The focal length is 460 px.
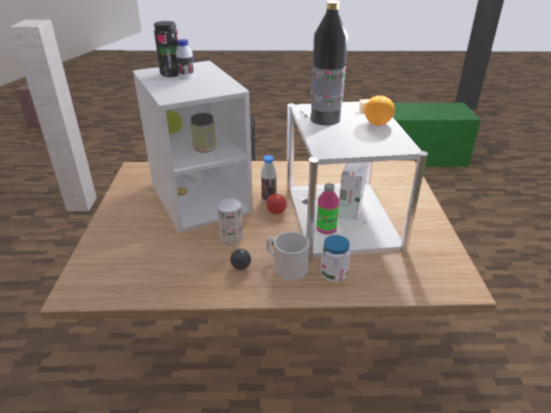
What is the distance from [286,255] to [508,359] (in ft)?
3.767

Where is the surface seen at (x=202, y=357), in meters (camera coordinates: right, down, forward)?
(-0.280, 0.579, 1.757)

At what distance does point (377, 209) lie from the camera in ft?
4.707

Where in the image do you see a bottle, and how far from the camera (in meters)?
(329, 67), 1.171 meters

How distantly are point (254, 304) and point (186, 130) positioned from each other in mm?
652

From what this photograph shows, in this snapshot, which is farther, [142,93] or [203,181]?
[203,181]

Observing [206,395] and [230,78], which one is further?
[206,395]

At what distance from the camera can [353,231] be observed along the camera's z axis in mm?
1337

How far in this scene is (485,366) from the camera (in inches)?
67.42

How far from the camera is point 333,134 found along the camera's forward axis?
1.214m

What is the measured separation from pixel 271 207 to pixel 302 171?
1.050 ft

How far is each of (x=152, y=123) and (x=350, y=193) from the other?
60.1cm

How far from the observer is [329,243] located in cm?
114.3

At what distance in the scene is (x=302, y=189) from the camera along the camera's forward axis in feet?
5.045

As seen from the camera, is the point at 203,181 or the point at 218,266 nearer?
the point at 218,266

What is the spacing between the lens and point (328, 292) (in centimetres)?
115.0

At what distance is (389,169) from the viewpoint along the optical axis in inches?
66.52

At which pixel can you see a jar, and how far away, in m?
(335, 258), 1.132 m

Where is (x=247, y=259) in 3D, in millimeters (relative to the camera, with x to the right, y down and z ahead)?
(-72, 139, 1196)
